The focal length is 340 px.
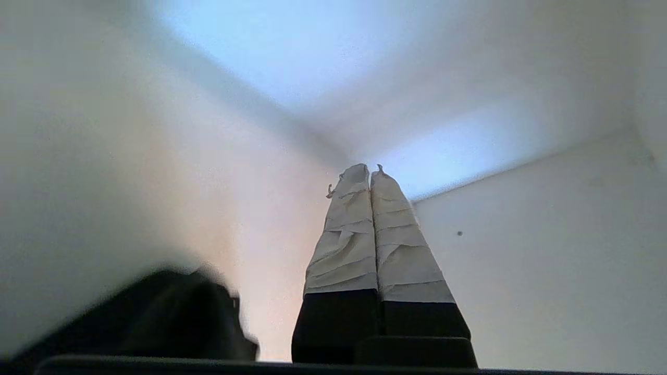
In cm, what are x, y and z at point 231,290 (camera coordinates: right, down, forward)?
(-10.5, 10.2, 34.8)

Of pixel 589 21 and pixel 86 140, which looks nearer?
pixel 86 140

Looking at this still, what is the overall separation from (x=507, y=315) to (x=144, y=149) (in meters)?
0.66

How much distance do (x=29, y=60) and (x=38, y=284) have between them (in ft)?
0.62

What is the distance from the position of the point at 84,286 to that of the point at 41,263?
1.23 inches

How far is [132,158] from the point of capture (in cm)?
32.3

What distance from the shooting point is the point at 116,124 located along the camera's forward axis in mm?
324

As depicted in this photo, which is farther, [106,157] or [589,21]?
[589,21]

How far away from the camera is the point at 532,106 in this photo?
0.60 metres

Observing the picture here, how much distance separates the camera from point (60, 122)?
28.5 cm

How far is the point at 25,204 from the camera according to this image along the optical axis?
0.24 meters

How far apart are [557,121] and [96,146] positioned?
717 millimetres

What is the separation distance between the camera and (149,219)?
0.31 m

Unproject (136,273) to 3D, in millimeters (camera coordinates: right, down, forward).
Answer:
(-165, 69, 283)

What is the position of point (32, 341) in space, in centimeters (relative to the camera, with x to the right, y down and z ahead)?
(-19.6, 9.7, 21.9)

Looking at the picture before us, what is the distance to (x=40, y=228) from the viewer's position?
24.6cm

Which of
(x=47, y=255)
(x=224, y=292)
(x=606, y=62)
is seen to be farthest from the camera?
(x=606, y=62)

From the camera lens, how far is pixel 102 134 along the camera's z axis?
1.013 feet

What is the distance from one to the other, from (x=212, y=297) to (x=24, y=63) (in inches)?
9.99

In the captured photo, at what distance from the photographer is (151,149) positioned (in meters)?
0.34

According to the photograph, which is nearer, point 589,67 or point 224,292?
point 224,292

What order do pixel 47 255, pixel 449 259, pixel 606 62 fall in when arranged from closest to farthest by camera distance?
pixel 47 255
pixel 606 62
pixel 449 259

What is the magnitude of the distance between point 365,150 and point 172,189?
0.42 meters
